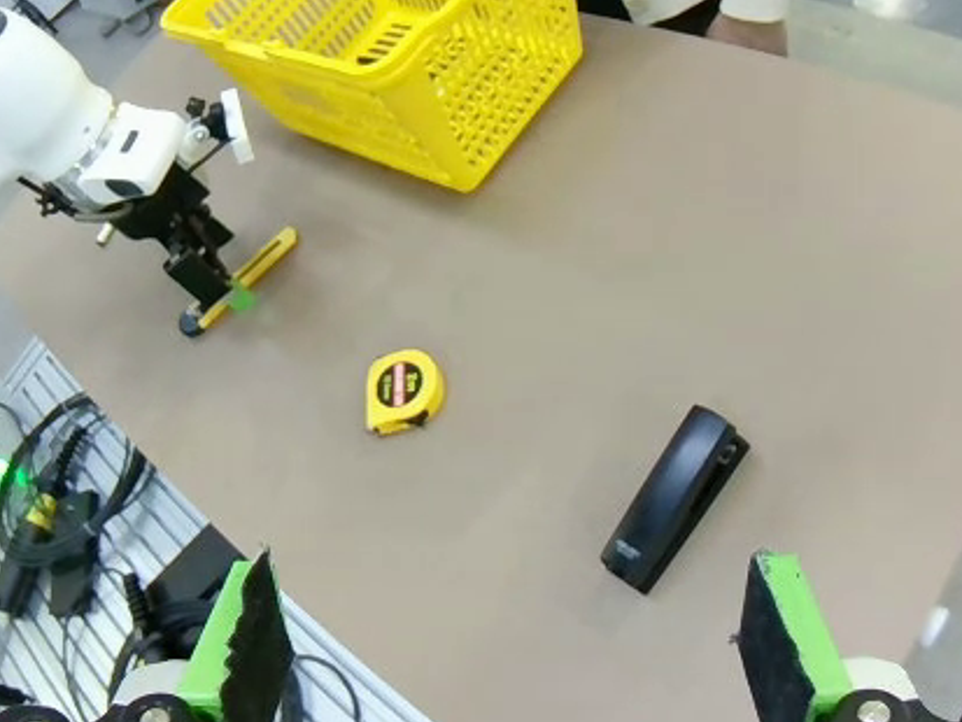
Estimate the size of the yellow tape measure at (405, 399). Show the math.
True size ≈ 6.2 cm
Endpoints: (405, 350), (405, 429)
Apparent size = 429 - 350 = 79 px
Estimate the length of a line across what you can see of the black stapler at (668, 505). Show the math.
True size ≈ 11.3 cm
Endpoints: (622, 576), (726, 419)
Apparent size = √((726 - 622)² + (576 - 419)²) = 188 px
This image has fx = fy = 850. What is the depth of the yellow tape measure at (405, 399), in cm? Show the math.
Distance = focal length · true size / apparent size = 850 · 6.2 / 79 = 66.7 cm
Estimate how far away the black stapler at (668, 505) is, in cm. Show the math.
Distance = focal length · true size / apparent size = 850 · 11.3 / 188 = 51.1 cm
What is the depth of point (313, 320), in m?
0.726
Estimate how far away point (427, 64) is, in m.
0.608
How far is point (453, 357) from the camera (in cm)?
65.3
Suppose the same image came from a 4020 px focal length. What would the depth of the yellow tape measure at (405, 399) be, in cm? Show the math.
Distance = focal length · true size / apparent size = 4020 · 6.2 / 79 = 315.5 cm
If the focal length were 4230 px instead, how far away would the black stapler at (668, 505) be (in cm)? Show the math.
Distance = focal length · true size / apparent size = 4230 · 11.3 / 188 = 254.2 cm
